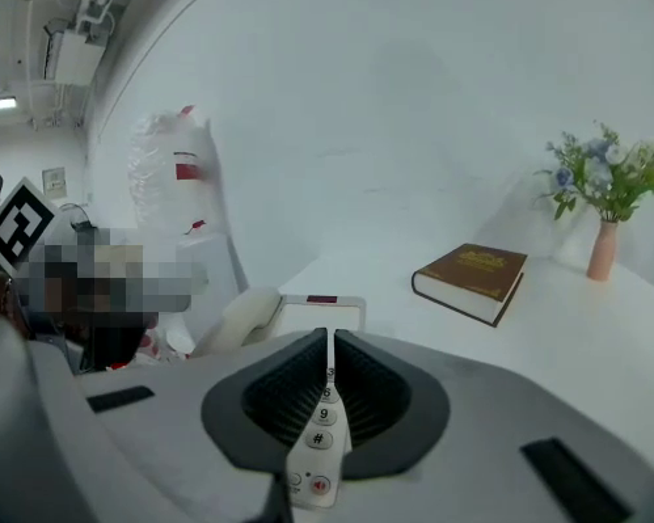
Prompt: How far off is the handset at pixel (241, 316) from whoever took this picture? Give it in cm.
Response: It's 20 centimeters away.

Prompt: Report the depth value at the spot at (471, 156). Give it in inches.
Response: It's 15 inches away.

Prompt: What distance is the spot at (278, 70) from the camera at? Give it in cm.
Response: 45 centimeters or so.

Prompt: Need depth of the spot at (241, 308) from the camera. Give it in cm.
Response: Approximately 21 centimeters.

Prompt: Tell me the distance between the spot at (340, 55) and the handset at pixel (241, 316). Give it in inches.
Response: 26 inches or so.

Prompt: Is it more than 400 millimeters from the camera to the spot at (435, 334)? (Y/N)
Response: N.

